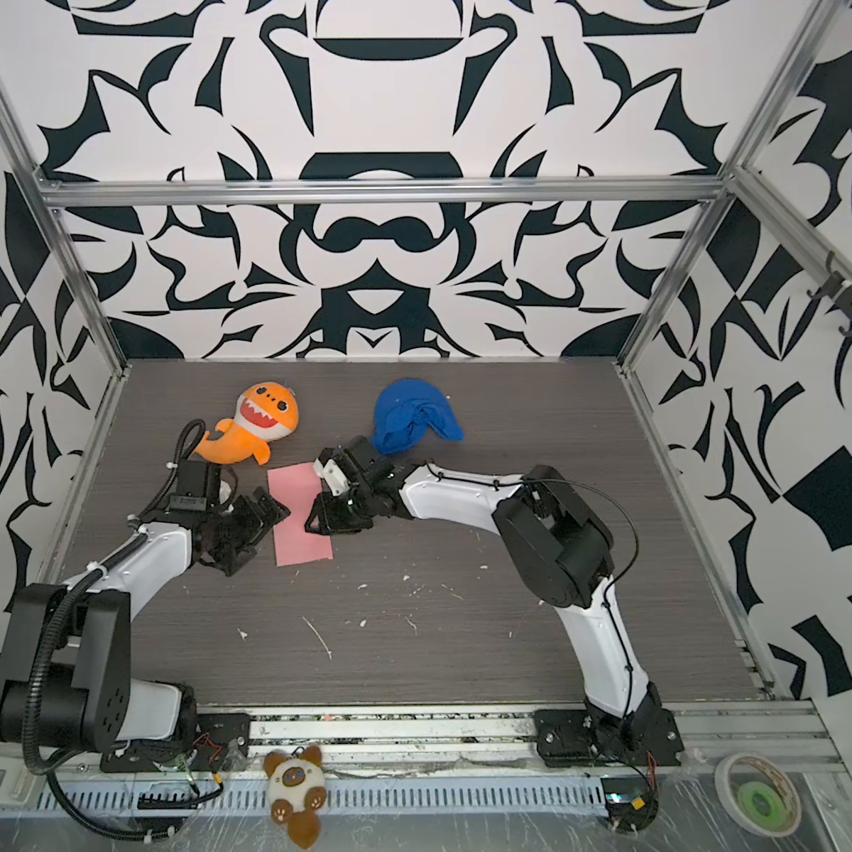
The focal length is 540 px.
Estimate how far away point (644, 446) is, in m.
1.12
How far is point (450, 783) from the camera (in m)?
0.72
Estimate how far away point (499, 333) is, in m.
1.24
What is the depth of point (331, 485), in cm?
90.3
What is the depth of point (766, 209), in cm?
84.6
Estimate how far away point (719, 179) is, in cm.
95.2
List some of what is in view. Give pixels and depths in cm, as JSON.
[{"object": "small electronics board", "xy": [632, 805], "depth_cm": 71.3}, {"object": "brown white plush toy", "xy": [296, 782], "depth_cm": 69.6}]
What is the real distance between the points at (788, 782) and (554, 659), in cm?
30.6
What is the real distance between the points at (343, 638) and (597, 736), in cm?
37.0
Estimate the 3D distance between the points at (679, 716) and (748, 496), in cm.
38.4
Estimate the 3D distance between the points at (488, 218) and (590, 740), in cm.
87.3
